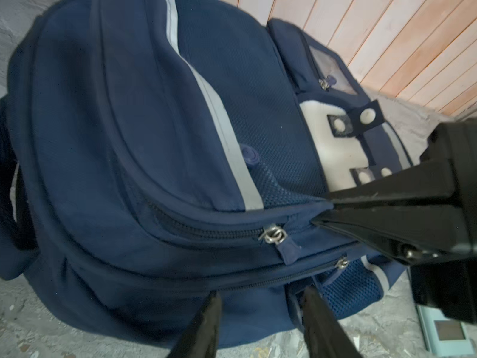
Q1. Would you say the bag at pixel (181, 124) is less than 38 millimeters from the gripper's fingertips?
A1. No

